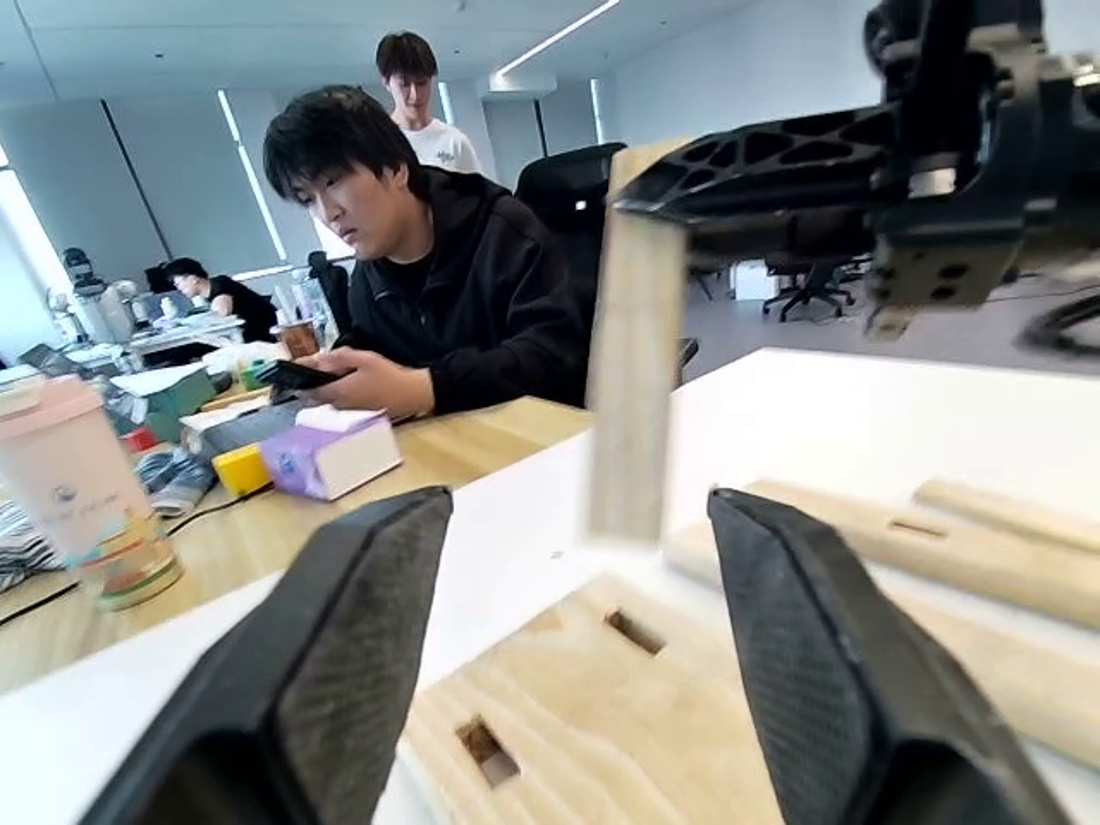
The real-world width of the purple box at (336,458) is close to 5.7 inches.
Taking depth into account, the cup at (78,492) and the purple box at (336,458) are 8.0 inches apart.
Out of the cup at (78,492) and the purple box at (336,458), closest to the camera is the cup.
